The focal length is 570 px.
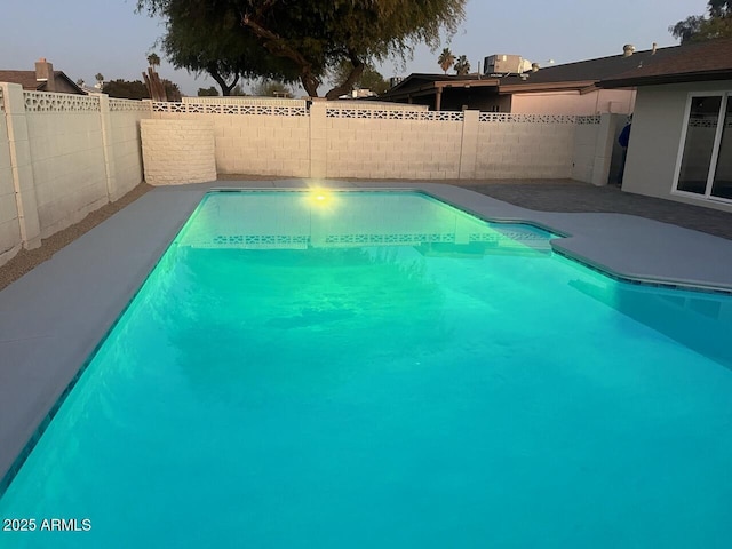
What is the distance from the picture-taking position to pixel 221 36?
64.0 feet

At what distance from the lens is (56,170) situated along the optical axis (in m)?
7.77

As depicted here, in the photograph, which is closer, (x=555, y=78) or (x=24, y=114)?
(x=24, y=114)

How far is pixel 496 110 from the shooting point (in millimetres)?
21594

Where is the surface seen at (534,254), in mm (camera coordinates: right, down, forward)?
(2410, -286, 8211)

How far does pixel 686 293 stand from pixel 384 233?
184 inches

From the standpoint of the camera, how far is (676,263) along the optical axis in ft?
23.4

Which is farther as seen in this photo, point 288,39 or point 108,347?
point 288,39

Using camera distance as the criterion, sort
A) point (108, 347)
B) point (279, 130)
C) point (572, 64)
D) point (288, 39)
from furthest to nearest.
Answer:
point (572, 64) → point (288, 39) → point (279, 130) → point (108, 347)

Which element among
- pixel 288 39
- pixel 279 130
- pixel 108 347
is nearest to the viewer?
pixel 108 347

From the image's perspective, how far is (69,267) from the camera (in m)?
6.31

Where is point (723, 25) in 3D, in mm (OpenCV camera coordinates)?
(20478, -14253, 32938)

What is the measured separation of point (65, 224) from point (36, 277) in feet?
8.55

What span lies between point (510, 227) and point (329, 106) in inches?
293

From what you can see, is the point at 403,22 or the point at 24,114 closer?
the point at 24,114

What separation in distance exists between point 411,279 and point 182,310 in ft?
9.15

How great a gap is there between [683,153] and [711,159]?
3.82 ft

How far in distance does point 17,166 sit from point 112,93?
4225cm

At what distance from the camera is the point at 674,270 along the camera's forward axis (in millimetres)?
6809

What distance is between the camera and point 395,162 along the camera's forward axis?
16.0 metres

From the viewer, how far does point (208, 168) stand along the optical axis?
14258mm

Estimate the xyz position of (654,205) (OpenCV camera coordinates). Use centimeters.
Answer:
(606, -145, 1205)

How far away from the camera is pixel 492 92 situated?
21.1m
